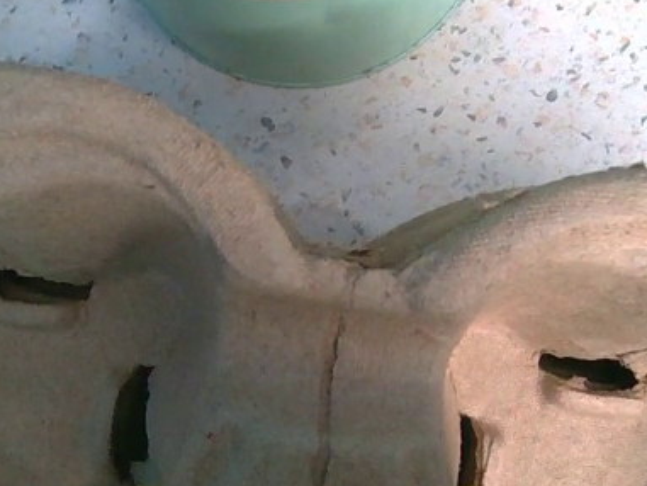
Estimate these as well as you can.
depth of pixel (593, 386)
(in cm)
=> Looks like 12.5 cm.
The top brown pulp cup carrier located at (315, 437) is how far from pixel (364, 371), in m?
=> I get 0.011 m.
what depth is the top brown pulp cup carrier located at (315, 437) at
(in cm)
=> Its depth is about 8.6 cm.
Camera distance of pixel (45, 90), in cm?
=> Looks like 8.2 cm.
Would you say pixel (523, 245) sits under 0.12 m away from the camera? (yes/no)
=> yes
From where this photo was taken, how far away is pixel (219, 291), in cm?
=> The camera is 8.9 cm from pixel (219, 291).
